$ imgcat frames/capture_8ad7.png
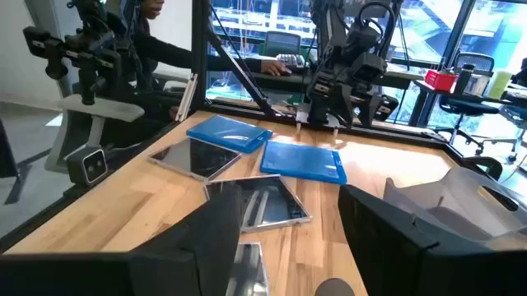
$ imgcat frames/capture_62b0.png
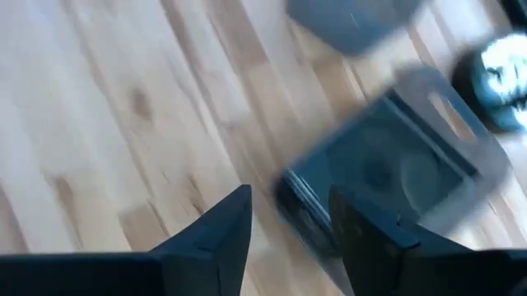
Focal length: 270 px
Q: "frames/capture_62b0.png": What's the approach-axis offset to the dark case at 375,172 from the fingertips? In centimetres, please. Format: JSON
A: {"estimate_cm": 13.1}
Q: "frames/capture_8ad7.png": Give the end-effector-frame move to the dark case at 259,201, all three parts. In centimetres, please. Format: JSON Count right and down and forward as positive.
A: {"right_cm": -1.9, "down_cm": 17.4, "forward_cm": 27.4}
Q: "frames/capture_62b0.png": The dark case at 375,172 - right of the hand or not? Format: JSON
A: {"estimate": true}
